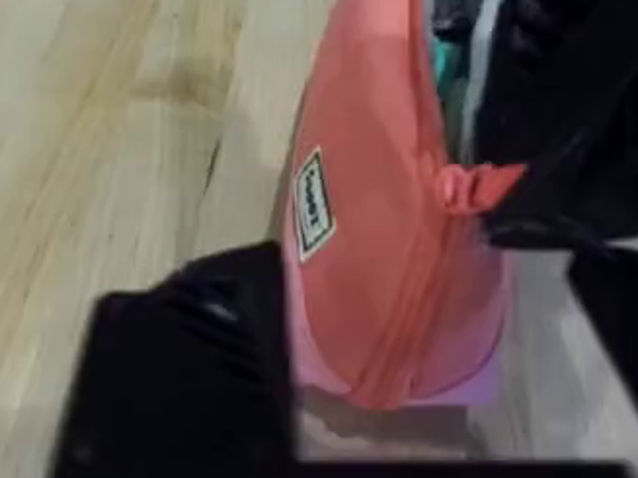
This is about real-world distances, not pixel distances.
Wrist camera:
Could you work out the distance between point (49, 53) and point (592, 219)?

Around 27.7 centimeters, point to point.

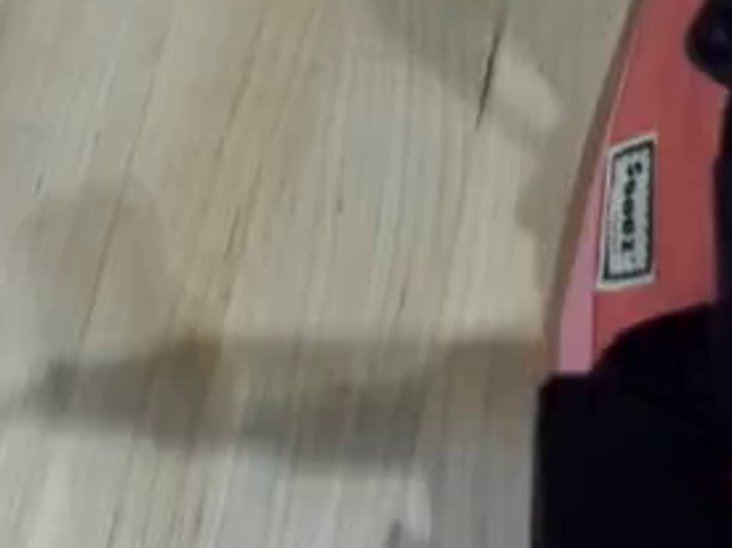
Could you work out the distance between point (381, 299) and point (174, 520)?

Around 7.8 centimeters, point to point.

